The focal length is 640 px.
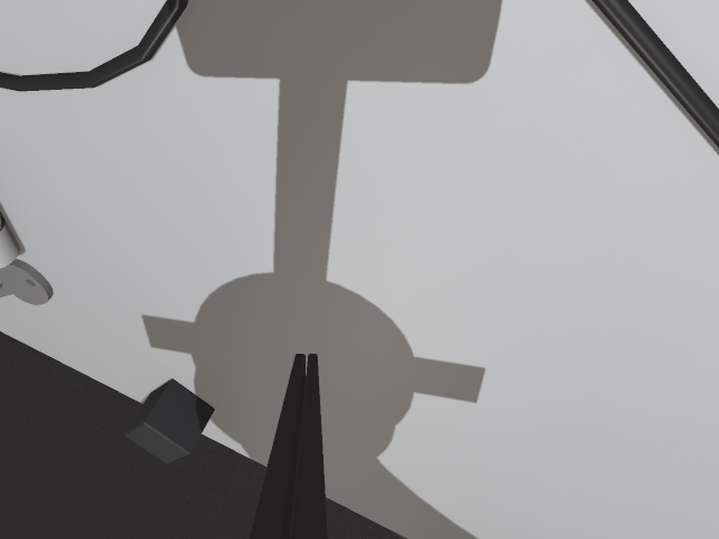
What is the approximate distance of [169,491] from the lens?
2.23 meters

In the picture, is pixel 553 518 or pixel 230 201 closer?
pixel 230 201

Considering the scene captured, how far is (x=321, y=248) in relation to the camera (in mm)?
207

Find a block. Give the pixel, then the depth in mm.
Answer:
[170,421], 292 mm

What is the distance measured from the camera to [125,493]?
2406 millimetres

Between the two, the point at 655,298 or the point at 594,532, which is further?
the point at 594,532

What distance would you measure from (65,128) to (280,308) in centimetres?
9.4

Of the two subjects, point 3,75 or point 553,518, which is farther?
point 553,518

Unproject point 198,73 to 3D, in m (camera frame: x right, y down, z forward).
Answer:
(-0.044, -0.053, 0.175)

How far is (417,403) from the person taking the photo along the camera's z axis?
0.824 ft

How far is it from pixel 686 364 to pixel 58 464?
265.3cm

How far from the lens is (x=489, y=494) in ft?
0.93

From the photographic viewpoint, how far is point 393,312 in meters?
0.22

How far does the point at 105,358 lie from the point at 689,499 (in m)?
0.26

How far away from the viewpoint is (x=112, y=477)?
91.67 inches

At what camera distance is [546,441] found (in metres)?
0.24

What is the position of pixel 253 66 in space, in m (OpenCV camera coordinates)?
(-0.028, -0.053, 0.168)

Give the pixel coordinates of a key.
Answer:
[19, 284]
